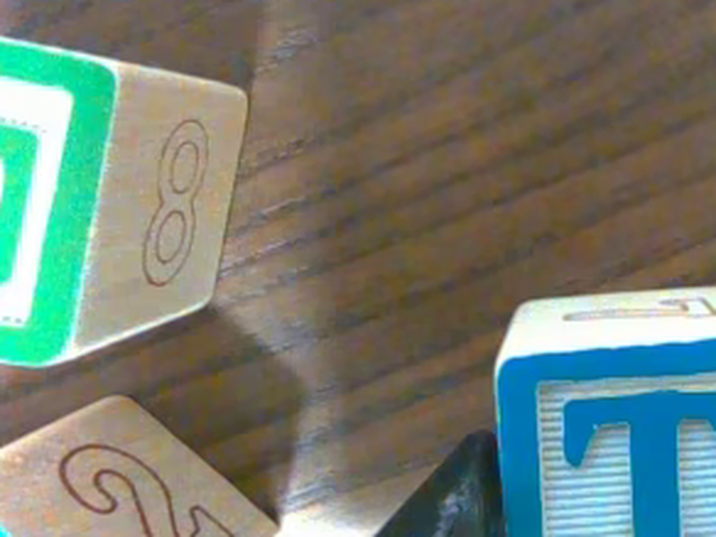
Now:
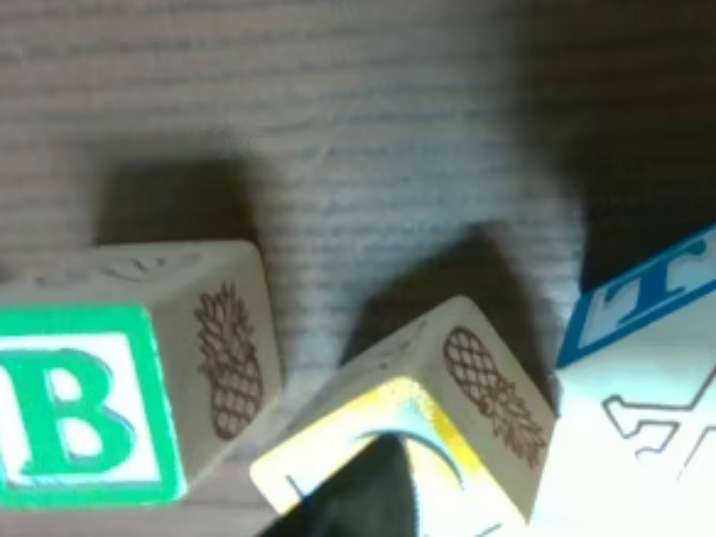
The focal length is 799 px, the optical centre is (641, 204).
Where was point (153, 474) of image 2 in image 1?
moved
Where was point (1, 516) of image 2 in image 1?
out of view
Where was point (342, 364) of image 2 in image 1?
out of view
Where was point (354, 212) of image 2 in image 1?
out of view
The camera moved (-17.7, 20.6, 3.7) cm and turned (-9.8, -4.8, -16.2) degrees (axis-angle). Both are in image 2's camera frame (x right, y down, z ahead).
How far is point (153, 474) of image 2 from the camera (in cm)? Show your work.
Match in image 1: it moved, so can't triangulate
Estimated depth ≈ 10.9 cm
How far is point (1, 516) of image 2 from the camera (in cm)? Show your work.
Match in image 1: out of view, so can't triangulate
Estimated depth ≈ 14.8 cm
